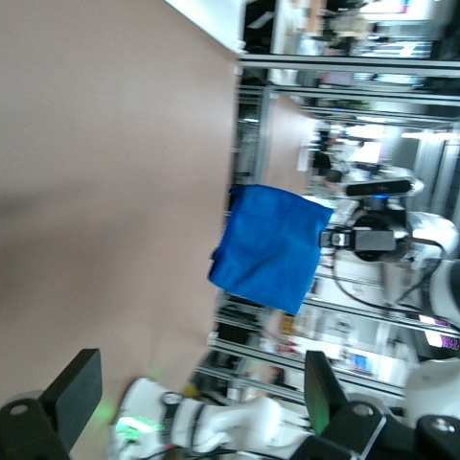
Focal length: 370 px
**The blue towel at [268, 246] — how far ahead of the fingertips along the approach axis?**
0.375m.

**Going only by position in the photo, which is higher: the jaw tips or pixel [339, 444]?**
The jaw tips.

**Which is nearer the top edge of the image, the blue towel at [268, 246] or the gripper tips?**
The blue towel at [268, 246].

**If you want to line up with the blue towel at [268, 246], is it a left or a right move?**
Right.

